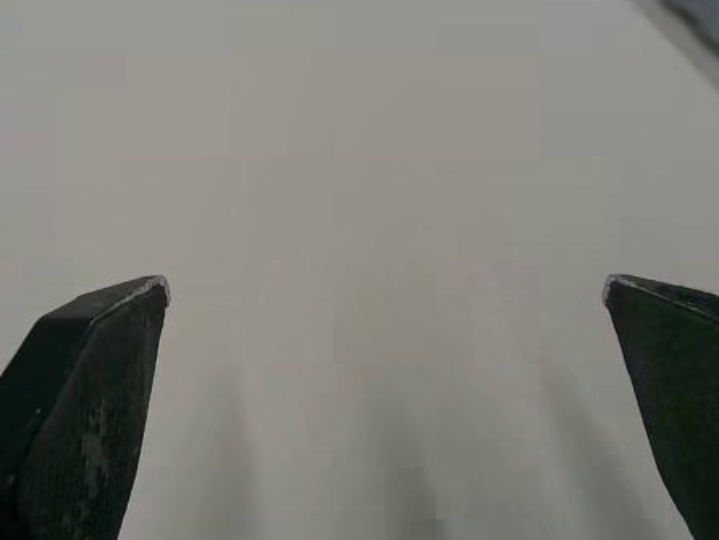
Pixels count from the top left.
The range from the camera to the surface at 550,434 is 14.7 cm.
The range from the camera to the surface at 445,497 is 13.7 cm.
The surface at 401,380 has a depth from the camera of 15.3 cm.
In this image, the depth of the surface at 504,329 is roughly 16.3 cm.
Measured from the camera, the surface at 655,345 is 9.0 cm away.
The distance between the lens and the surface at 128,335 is 8.1 cm.
